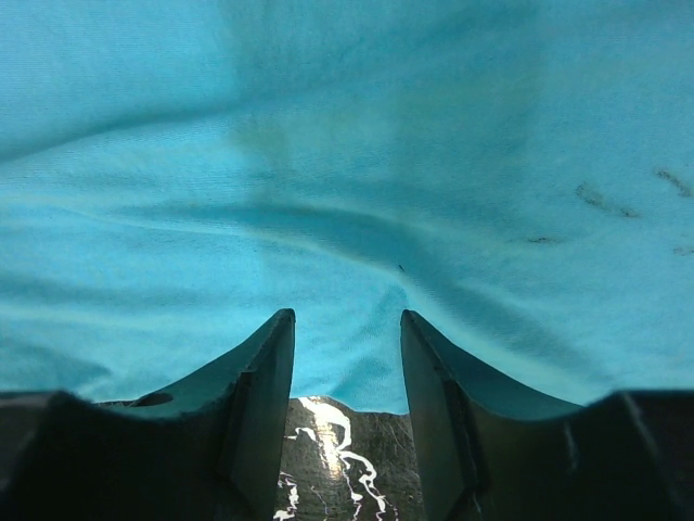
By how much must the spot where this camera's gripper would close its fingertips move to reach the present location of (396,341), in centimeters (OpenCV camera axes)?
(2.2, 1.5, 4.2)

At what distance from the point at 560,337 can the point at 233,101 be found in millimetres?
160

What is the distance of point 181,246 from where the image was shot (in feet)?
0.599

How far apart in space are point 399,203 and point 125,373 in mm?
176

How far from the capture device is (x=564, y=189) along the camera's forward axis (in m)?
0.150

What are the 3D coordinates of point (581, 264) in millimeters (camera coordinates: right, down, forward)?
(89, 0, 163)

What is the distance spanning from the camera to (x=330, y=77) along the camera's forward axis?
0.143 meters

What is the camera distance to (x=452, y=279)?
173 mm

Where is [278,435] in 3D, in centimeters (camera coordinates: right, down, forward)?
(-2.0, 4.7, 11.6)

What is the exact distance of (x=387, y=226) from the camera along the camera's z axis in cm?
16.6

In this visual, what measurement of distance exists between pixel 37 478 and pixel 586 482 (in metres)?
0.048

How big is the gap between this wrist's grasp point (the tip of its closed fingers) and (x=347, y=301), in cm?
3.6

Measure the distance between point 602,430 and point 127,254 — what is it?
0.642 ft

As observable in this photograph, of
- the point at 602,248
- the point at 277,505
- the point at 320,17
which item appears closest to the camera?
the point at 320,17

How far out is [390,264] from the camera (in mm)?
174

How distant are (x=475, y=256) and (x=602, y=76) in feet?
0.238

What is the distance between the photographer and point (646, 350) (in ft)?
0.581

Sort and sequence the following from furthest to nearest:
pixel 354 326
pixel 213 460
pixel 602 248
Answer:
pixel 354 326 > pixel 602 248 > pixel 213 460

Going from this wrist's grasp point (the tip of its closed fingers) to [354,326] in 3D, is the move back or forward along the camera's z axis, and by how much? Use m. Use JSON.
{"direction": "forward", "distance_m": 0.042}

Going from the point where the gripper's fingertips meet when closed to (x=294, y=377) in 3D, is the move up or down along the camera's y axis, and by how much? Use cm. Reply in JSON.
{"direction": "down", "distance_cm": 3.6}

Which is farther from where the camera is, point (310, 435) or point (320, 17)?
point (310, 435)

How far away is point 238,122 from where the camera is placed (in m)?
0.154

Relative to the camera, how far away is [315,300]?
0.187 m

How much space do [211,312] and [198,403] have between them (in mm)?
132

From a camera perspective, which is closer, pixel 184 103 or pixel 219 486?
pixel 219 486

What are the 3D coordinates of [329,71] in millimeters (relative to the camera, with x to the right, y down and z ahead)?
(-7, -65, 142)
